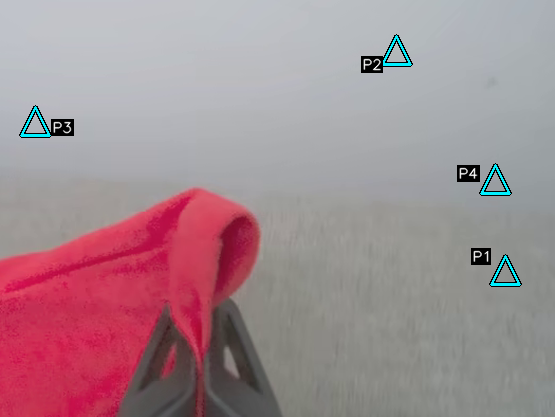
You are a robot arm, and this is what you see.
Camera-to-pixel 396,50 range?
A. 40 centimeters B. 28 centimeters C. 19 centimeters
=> A
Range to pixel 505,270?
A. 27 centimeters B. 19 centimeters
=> A
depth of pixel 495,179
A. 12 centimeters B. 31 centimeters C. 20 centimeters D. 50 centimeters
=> D
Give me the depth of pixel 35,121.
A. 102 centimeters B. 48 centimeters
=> B
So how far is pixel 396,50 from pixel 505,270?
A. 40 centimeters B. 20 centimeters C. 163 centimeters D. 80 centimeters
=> B
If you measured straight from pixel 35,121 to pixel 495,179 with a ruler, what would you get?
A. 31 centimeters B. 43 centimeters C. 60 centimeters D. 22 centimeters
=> B
